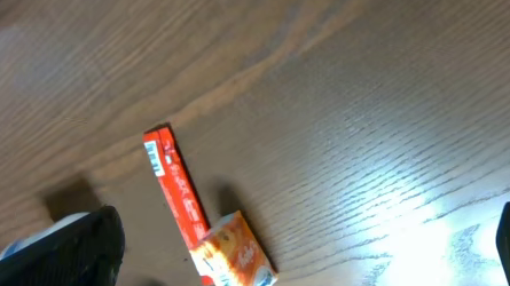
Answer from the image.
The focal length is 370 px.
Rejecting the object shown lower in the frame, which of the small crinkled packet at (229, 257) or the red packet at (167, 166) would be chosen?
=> The red packet
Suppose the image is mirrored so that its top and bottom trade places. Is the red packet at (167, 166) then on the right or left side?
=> Left
